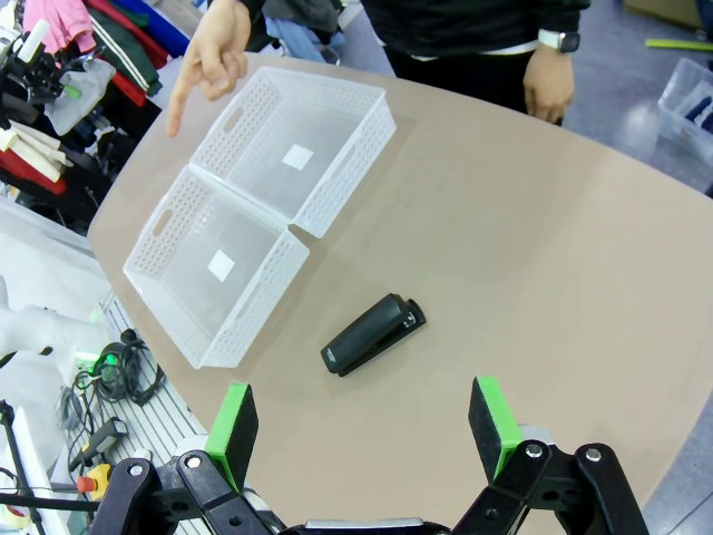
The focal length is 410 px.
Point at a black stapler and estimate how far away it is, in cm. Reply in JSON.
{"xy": [392, 318], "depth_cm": 41.6}
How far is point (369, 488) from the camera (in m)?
0.405
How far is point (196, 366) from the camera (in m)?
0.468
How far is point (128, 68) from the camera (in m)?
1.469
